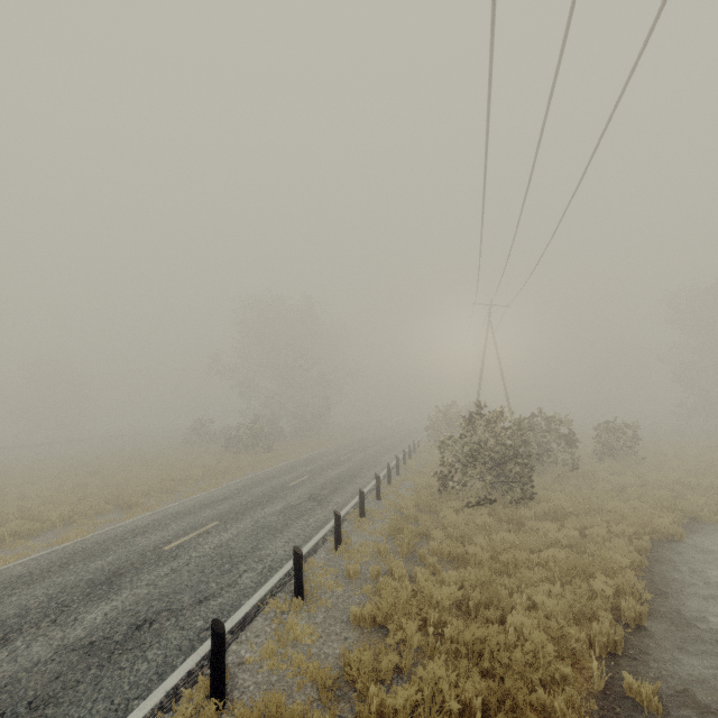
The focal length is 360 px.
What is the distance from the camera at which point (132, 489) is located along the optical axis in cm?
1752

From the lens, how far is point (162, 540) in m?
10.3

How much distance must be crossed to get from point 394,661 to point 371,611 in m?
1.40

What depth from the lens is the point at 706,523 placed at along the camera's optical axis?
447 inches

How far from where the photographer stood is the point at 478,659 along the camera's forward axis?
17.7 feet

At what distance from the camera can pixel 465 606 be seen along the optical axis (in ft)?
23.0

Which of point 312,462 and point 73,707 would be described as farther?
point 312,462

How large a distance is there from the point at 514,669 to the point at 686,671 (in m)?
2.73

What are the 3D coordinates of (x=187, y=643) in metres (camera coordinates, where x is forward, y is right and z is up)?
(5.86, -2.79, -4.64)

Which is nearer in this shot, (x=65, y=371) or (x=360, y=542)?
(x=360, y=542)

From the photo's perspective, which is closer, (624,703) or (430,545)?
(624,703)

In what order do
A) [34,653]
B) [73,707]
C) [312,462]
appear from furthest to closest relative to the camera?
[312,462] → [34,653] → [73,707]

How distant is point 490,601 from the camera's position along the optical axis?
265 inches

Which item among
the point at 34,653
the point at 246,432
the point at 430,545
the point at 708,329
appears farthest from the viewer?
the point at 708,329

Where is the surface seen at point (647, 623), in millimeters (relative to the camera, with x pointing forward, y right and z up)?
(6566, 5284, -4832)

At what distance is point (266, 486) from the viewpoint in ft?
54.9

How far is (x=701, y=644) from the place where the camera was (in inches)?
237

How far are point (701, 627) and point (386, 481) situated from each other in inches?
474
